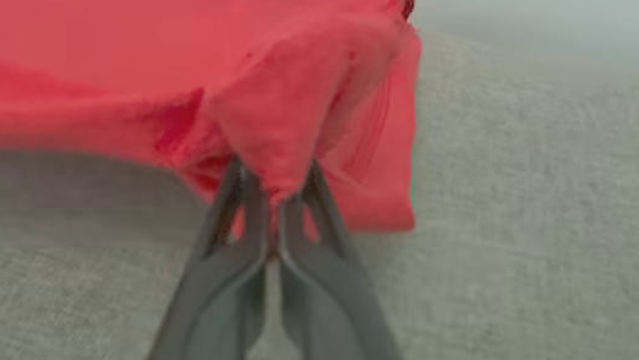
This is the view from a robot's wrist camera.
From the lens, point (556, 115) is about 23 cm away.
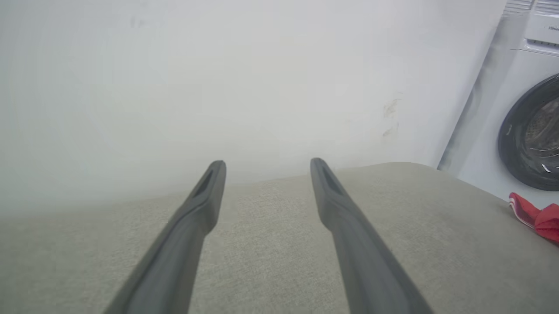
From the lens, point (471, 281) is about 23 cm away.
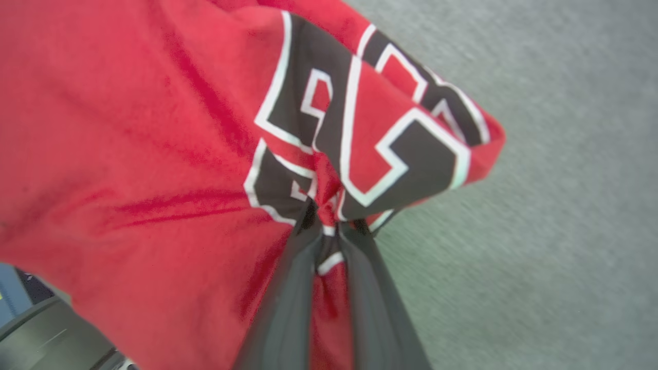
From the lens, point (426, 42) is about 9 cm away.
